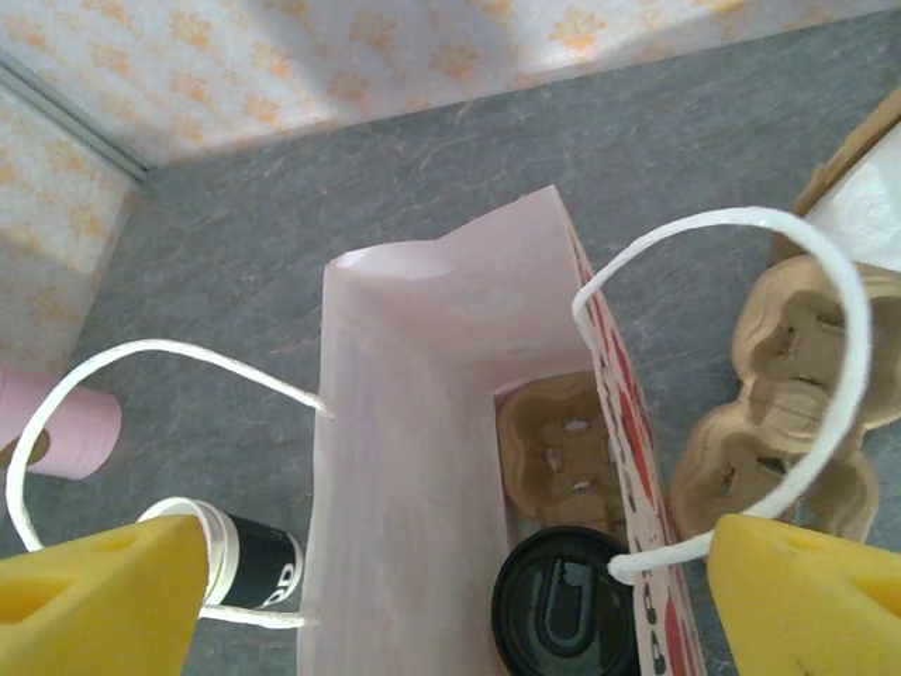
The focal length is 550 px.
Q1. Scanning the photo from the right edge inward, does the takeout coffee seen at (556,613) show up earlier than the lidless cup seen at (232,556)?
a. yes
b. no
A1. a

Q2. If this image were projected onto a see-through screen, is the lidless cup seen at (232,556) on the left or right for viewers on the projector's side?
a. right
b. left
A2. b

